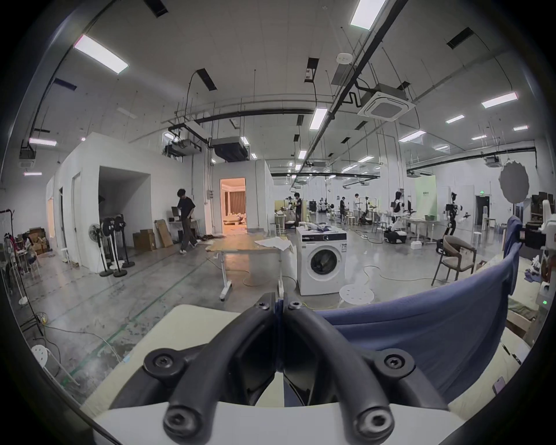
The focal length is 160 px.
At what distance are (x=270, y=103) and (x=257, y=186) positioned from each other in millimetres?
3430

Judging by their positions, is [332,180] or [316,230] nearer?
[316,230]

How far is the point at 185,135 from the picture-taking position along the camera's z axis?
4.937 meters

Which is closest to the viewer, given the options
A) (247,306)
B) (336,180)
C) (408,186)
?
(247,306)

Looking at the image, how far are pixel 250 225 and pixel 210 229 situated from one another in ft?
5.699

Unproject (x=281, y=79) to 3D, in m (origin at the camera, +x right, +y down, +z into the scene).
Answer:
(0.112, -4.643, 3.999)

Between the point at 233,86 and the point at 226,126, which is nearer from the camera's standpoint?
the point at 233,86

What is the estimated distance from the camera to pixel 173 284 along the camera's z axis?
2215mm

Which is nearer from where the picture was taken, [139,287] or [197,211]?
[139,287]

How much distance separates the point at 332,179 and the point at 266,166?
3.304 meters

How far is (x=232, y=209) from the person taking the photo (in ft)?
23.491

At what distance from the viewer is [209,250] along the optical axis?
1.776 meters

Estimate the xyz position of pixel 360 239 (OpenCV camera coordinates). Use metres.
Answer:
(2.758, 0.549, 5.079)

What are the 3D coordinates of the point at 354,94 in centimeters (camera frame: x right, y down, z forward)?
(188.3, -318.1, 295.1)

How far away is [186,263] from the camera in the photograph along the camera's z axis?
325.3cm

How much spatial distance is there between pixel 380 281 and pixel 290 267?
166.7cm

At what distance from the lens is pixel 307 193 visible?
7.863m

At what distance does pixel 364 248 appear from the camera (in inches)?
160.28

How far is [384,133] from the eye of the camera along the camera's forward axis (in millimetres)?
5645

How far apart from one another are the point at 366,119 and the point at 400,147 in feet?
6.711

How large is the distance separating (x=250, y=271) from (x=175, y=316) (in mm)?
2209

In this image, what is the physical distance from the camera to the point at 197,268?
2996 millimetres

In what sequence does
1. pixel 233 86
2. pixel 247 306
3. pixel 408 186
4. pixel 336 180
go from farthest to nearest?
pixel 336 180 > pixel 408 186 > pixel 233 86 > pixel 247 306
